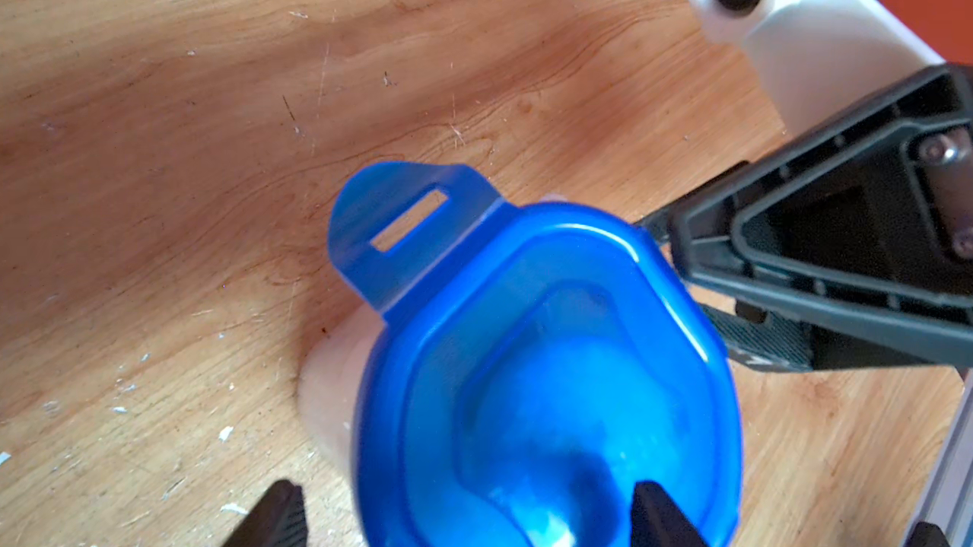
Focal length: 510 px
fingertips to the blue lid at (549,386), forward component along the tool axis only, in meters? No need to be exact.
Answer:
0.01 m
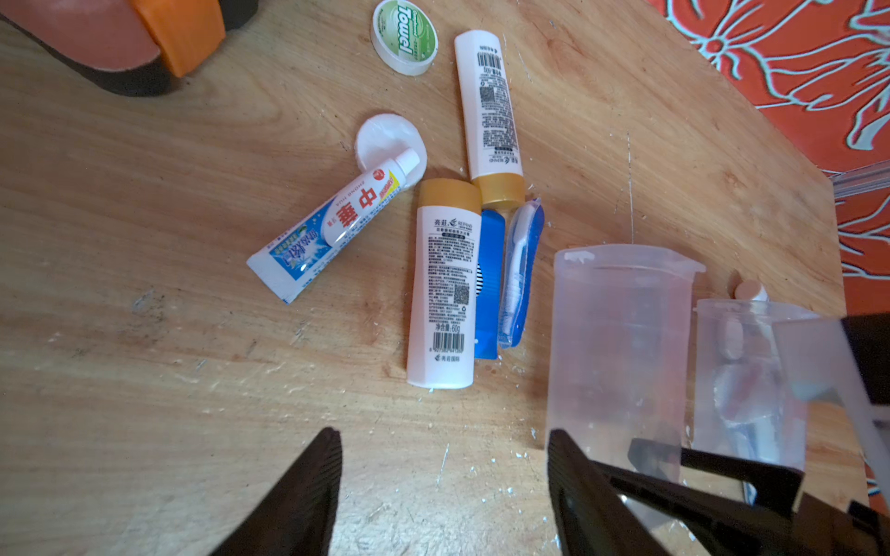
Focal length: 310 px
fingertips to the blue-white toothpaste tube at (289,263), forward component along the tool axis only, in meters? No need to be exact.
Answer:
0.08 m
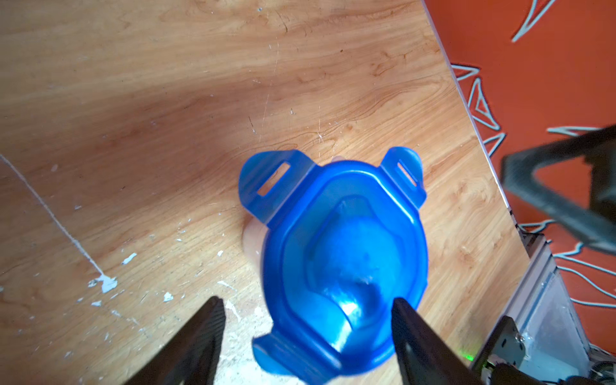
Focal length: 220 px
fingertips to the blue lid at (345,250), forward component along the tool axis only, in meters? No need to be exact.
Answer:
0.01 m
